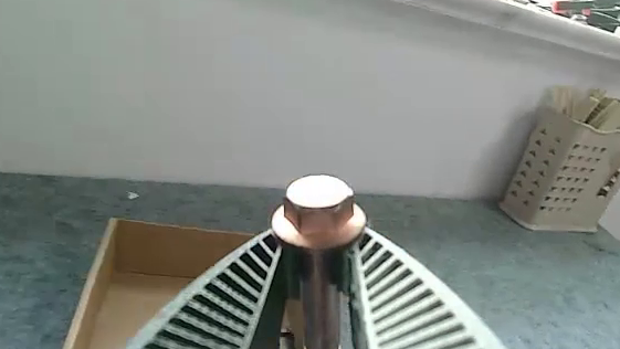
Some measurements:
Query: Please work out how wide the slotted beige holder is.
Result: 133 mm
Query: Please tell me the depth of the slotted beige holder as seen from the camera.
Result: 608 mm
Query: What is the Euclidean distance between the slotted beige holder located at [573, 166] and the copper bolt located at [319, 272]?
Result: 579 mm
